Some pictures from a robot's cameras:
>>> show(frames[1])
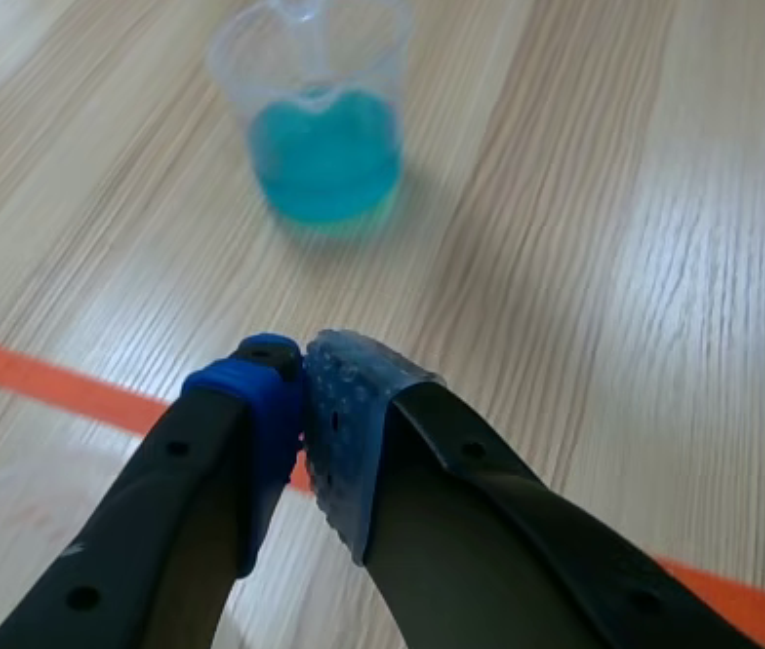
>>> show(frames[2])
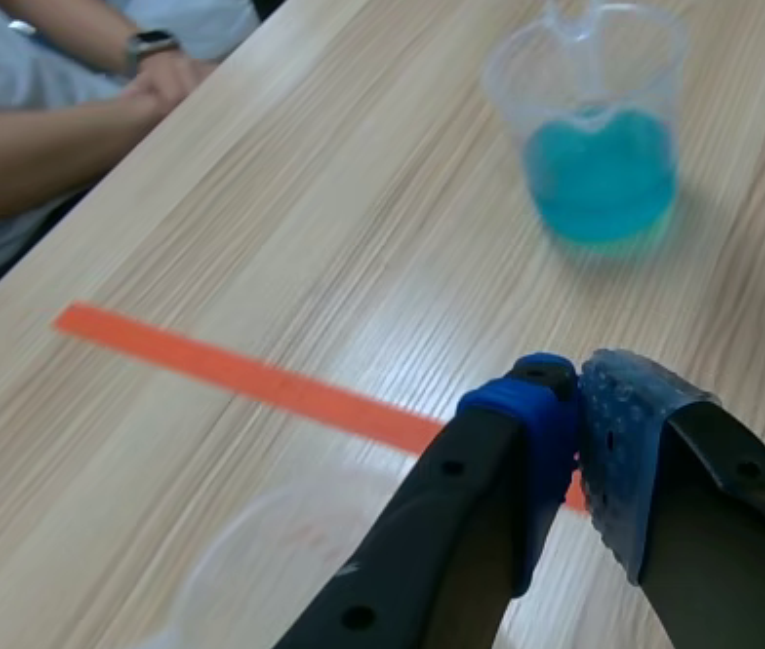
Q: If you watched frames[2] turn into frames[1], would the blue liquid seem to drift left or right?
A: left
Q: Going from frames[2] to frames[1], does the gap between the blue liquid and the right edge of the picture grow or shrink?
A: grow
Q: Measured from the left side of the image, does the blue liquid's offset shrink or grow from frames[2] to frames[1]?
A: shrink
